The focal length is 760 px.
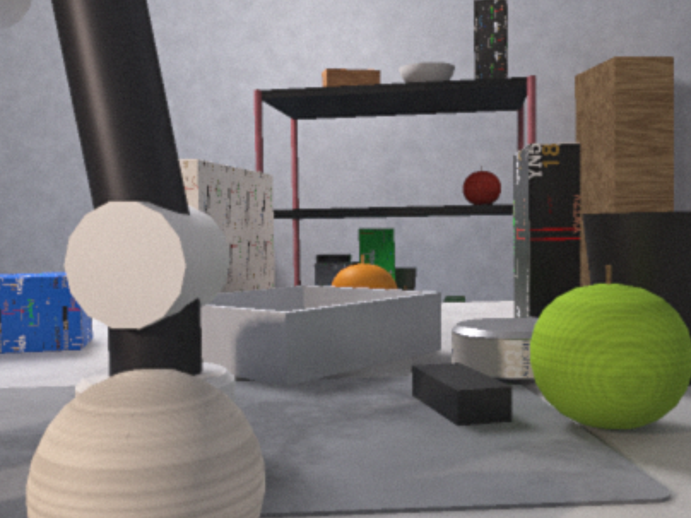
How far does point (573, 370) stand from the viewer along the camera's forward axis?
366 millimetres

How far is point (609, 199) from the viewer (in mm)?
2707

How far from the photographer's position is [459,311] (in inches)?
37.12

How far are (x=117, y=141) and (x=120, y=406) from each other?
18.2 centimetres

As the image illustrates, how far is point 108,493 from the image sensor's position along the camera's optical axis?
0.618 feet

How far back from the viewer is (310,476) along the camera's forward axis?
0.32 metres

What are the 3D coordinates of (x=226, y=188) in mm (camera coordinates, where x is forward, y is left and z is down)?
(725, 113, -67)

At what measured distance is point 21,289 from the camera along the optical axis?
679 millimetres

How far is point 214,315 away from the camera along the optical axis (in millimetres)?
557

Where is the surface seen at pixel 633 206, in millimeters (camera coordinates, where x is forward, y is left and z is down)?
(2678, -1011, -186)

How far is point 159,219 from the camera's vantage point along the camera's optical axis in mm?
338

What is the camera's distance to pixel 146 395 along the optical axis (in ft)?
0.67

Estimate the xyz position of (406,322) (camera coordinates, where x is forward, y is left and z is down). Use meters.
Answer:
(0.608, -0.049, 0.051)

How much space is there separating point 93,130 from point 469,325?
0.959 feet

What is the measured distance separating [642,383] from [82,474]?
26.3 centimetres
